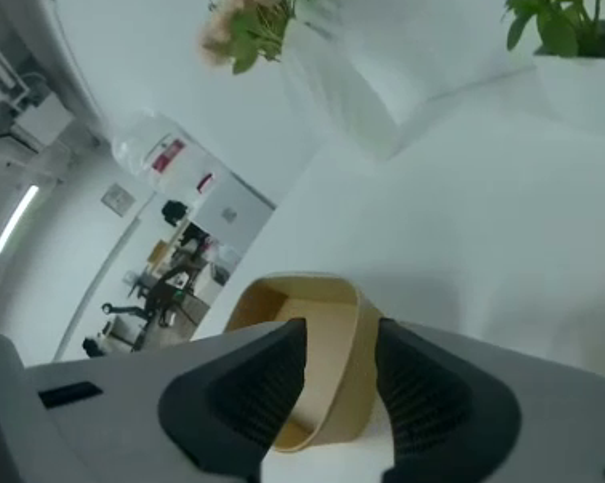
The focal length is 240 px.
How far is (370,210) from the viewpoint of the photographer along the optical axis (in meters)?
0.268

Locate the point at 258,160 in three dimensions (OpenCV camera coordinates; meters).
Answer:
(-0.162, -0.283, 0.825)

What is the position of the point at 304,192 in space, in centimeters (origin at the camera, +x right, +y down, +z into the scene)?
(0.3, -8.6, 42.2)

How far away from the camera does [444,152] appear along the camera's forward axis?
0.226m

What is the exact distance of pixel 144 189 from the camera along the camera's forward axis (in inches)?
178.33

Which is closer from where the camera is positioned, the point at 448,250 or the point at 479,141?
the point at 448,250

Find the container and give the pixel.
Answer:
[306, 344]

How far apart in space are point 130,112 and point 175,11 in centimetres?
124.1

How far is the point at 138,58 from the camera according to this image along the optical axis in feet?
2.041

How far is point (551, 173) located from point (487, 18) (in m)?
0.195

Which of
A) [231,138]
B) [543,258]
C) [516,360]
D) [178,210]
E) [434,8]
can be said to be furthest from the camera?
[178,210]

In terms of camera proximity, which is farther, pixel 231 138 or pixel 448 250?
pixel 231 138

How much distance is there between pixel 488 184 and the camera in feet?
0.545

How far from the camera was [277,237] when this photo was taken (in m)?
0.411

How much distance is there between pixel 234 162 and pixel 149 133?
1.412 ft

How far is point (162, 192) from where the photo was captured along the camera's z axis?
1103 millimetres

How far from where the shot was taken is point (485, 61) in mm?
187

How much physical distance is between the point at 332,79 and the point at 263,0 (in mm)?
109
